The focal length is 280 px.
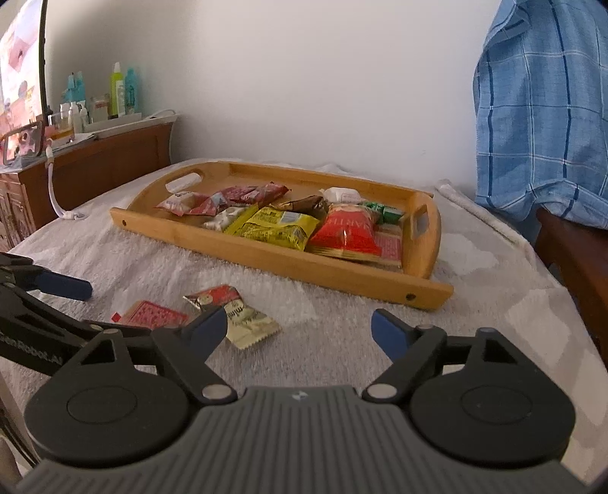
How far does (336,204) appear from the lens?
288 mm

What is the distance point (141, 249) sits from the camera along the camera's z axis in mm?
272

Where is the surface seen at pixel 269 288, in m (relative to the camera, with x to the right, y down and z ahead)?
(-0.027, 0.038, 0.231)

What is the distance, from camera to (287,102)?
2.137ft

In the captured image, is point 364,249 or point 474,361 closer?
point 474,361

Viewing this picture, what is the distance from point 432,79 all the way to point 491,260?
1.494 feet

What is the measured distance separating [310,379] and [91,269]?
0.249 m

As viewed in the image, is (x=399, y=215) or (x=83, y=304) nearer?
(x=83, y=304)

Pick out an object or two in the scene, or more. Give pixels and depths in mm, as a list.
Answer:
- red bag (348, 232): 244 mm
- red-and-cream snack packet (236, 315): 189 mm
- wooden tray (266, 258): 238 mm
- yellow packet (277, 226): 274 mm

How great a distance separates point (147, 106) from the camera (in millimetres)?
766

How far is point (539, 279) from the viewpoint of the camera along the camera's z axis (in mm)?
247

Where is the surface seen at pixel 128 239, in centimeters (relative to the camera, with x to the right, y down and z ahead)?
(-20.4, -0.3, 28.9)

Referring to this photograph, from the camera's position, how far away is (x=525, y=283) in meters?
0.239

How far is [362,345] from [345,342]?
0.012 m

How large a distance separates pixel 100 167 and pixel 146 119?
19.1cm

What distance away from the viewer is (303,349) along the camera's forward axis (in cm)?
18.2

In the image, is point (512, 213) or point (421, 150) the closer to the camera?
point (512, 213)

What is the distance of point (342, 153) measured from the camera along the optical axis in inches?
26.48
